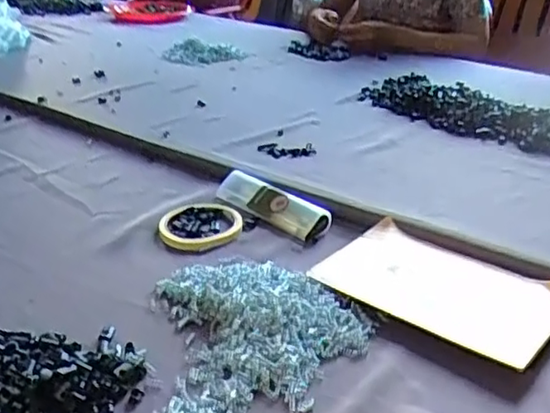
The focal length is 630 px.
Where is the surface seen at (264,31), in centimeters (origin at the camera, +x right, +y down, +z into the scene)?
(-2.9, -49.1, 176.0)

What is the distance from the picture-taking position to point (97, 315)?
55.5cm

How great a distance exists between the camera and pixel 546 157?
3.040 feet

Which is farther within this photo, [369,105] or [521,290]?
[369,105]

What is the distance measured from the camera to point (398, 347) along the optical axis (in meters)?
0.527

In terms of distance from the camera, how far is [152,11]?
2086mm

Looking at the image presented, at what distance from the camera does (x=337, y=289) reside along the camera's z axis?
0.593m

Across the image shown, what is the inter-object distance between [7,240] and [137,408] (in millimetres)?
310

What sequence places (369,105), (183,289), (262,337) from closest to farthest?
(262,337), (183,289), (369,105)

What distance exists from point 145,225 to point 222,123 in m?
0.374

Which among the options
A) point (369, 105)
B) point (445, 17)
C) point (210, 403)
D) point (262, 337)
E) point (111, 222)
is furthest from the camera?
point (445, 17)

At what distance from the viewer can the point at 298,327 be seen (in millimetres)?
525

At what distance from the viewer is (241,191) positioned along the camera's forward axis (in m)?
0.786

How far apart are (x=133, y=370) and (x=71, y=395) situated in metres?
0.051

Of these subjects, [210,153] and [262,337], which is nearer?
[262,337]

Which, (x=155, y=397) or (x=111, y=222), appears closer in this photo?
(x=155, y=397)

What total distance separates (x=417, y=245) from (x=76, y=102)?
2.364 feet

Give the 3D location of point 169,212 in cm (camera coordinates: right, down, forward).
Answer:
(-12.3, 0.7, 73.0)

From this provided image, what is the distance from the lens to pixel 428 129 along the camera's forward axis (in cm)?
101.4

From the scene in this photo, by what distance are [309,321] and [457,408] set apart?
137mm

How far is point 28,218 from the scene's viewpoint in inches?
28.58

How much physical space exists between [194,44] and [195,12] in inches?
23.39

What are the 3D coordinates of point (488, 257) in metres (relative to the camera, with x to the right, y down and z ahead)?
(0.220, 0.052, 0.646)
